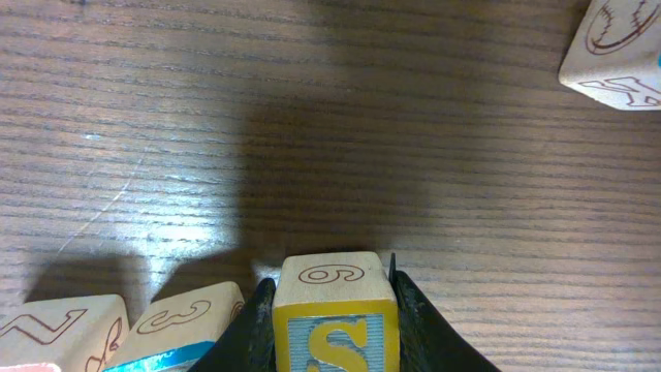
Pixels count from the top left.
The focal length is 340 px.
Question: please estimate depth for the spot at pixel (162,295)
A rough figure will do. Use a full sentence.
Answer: From the viewpoint of this photo, the spot at pixel (162,295) is 0.11m away.

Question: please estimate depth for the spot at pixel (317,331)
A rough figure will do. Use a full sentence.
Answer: From the viewpoint of this photo, the spot at pixel (317,331) is 0.08m away.

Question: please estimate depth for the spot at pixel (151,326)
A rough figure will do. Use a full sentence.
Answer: From the viewpoint of this photo, the spot at pixel (151,326) is 0.09m away.

